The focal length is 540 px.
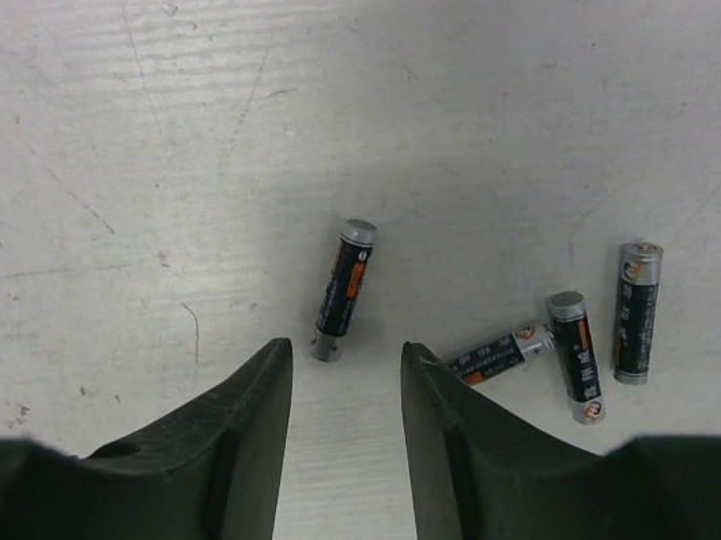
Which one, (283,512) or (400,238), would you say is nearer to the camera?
(400,238)

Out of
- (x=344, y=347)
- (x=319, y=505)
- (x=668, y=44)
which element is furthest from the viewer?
(x=319, y=505)

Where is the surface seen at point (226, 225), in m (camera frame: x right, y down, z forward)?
(-0.038, -0.013, 0.152)

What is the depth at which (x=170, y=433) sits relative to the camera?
0.265 ft

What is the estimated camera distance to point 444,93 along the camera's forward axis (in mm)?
139

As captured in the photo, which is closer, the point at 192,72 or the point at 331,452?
the point at 192,72

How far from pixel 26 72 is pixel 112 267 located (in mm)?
55

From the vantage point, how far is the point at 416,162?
14.5 centimetres

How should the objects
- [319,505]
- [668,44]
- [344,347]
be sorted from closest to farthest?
[668,44], [344,347], [319,505]

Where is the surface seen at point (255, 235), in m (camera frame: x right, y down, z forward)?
(-0.030, -0.010, 0.153)

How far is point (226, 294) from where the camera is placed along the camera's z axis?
159mm

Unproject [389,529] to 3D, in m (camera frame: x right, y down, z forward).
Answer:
(0.011, 0.095, 0.192)

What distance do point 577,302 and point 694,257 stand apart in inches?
1.44

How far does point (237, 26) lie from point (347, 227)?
0.188ft

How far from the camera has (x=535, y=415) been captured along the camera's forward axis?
0.569 feet

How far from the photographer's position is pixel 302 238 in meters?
0.153

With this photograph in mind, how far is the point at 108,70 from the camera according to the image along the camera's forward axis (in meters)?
0.138

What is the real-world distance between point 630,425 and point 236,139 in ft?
0.500

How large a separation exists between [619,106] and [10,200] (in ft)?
0.552

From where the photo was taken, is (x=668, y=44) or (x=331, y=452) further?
(x=331, y=452)

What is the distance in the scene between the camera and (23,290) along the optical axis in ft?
0.525

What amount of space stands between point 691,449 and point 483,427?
53 mm

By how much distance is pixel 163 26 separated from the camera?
0.439 ft
